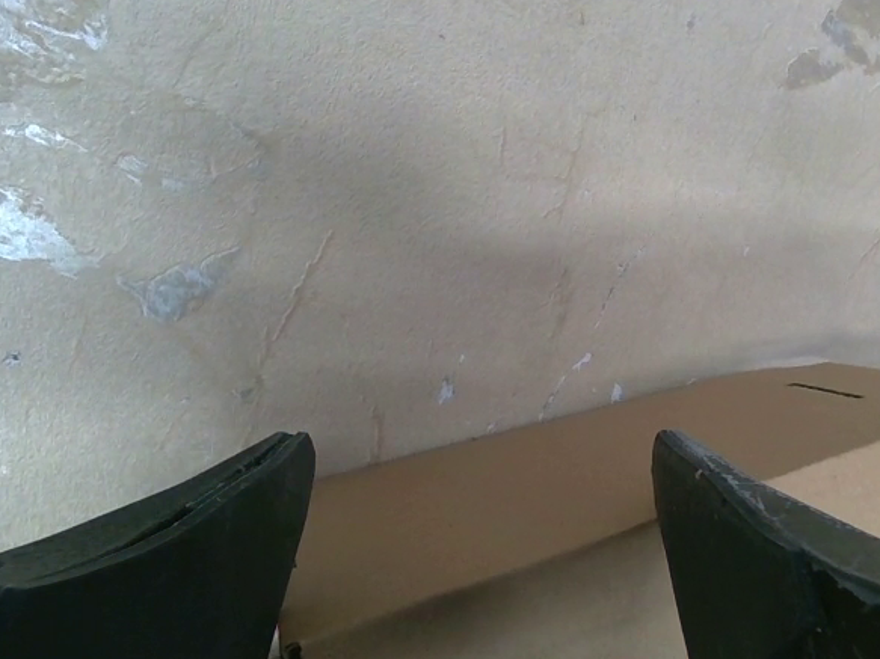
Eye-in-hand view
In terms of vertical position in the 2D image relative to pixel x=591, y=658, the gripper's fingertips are further up.
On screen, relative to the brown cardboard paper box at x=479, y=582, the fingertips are higher.
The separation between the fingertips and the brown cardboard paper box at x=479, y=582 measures 31 mm.
